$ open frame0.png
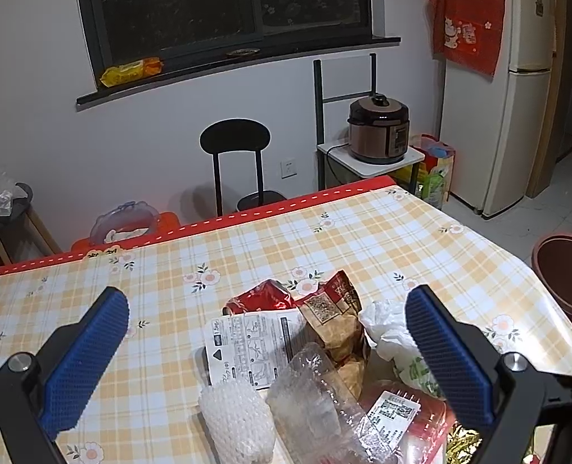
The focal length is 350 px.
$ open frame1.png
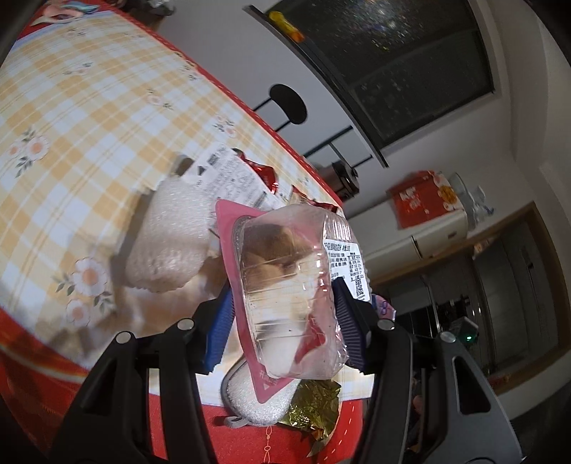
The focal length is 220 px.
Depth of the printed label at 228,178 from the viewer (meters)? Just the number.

0.294

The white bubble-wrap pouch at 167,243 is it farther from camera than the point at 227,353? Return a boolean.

False

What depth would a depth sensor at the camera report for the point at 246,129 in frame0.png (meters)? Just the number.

1.128

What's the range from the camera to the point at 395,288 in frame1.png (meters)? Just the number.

2.794

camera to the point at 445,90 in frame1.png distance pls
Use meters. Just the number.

1.128

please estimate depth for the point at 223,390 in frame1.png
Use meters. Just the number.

0.189

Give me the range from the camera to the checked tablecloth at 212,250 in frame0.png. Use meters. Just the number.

0.671

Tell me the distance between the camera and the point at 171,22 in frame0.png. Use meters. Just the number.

1.181

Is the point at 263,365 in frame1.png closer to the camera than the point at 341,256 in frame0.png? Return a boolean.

True

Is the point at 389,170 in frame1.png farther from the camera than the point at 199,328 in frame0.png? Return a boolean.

True

